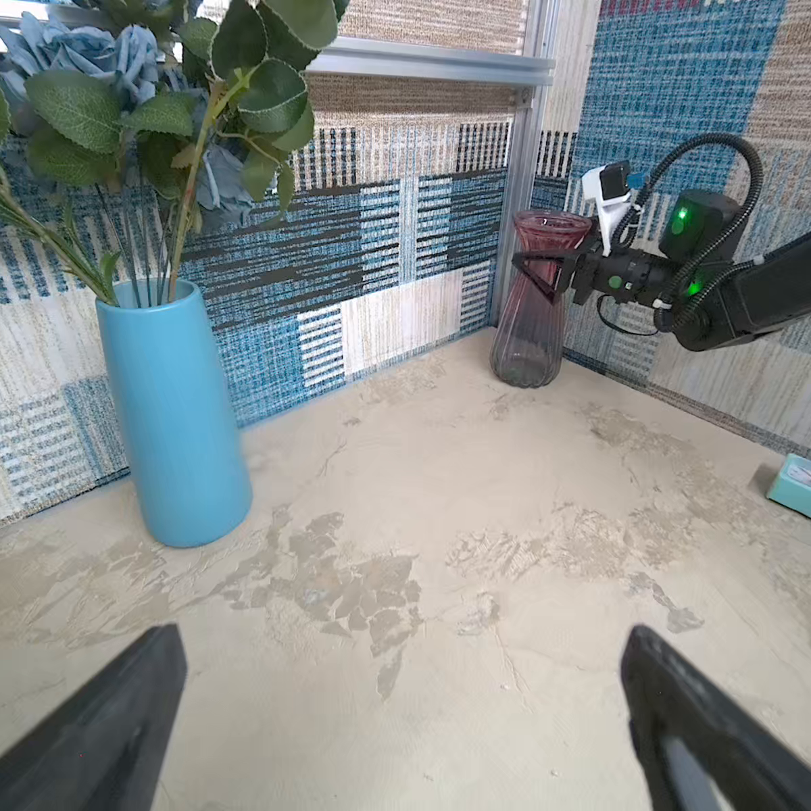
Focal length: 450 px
Toward the veined leaf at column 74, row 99, the blue vase must move in the image in this vertical direction: up.
As seen in the photo, from the blue vase the gripper is off to the right.
For the veined leaf to be centred across the width of the image, it must move to the right.
